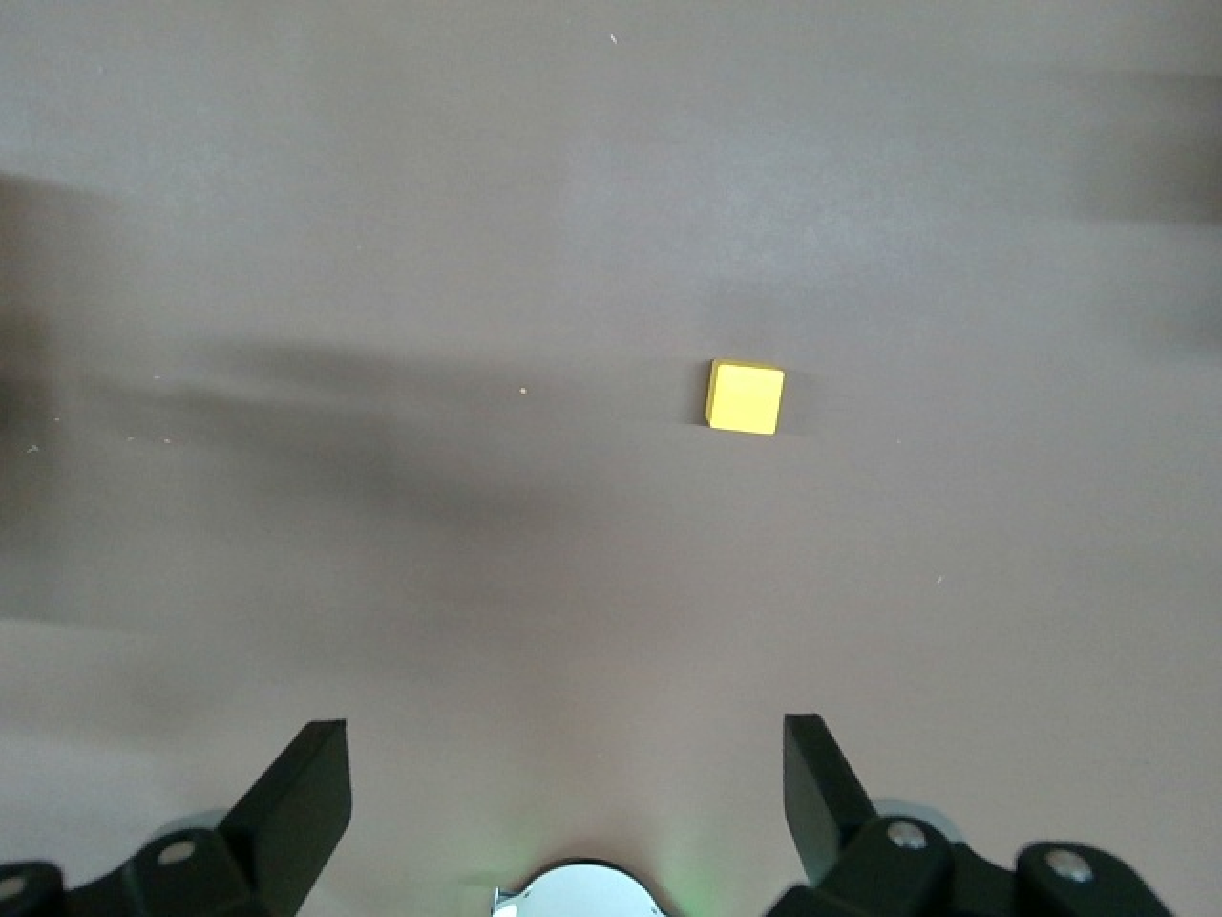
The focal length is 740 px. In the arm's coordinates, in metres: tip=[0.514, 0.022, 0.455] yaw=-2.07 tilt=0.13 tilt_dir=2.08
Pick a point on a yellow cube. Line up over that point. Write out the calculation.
Yellow cube: pixel (745, 390)
Going straight down, the gripper lands at: (635, 410)
Gap right in the picture: about 0.085 m
Gap up in the picture: about 0.022 m
Picture right, in the arm's axes = (cos(yaw), sin(yaw)) = (cos(-2.07), sin(-2.07)) = (-0.479, -0.878)
Picture up, in the arm's axes = (-sin(yaw), cos(yaw)) = (0.878, -0.479)
Move = gap right * picture right + gap up * picture up = 0.085 * (-0.479, -0.878) + 0.022 * (0.878, -0.479) = (-0.021, -0.085) m
Target = tip + move = (0.514, 0.022) + (-0.021, -0.085) = (0.493, -0.063) m
Length of the move = sqrt((-0.021)^2 + (-0.085)^2) = 0.088 m
Lined up before moving (within 0.02 m)? 0.088 >= 0.02, so no
